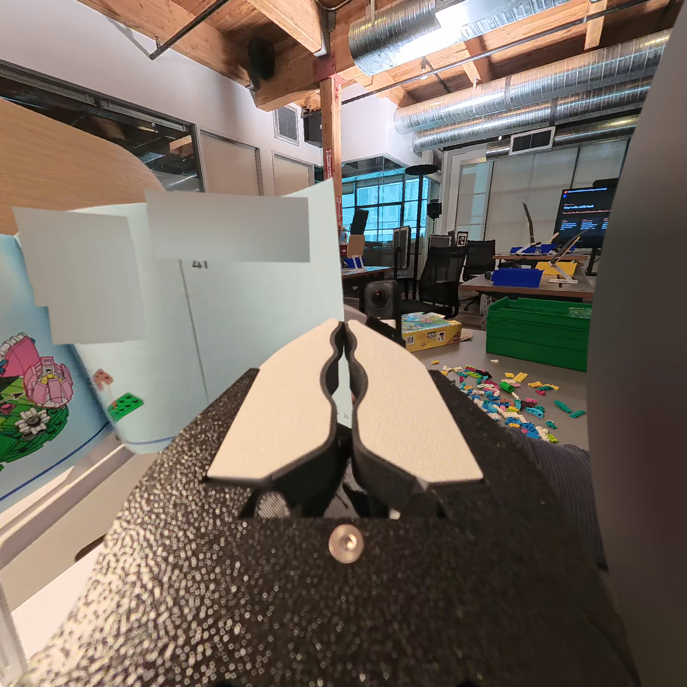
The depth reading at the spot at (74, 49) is 2566 mm.
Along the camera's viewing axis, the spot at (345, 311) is 243 mm out.
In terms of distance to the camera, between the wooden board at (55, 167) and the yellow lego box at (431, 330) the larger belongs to the yellow lego box.
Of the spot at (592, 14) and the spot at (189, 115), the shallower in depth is the spot at (592, 14).
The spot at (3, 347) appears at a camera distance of 144 mm.
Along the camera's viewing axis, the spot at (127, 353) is 168 mm out.
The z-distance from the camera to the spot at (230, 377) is 180 mm.
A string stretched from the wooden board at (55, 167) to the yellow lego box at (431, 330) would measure 780 mm.
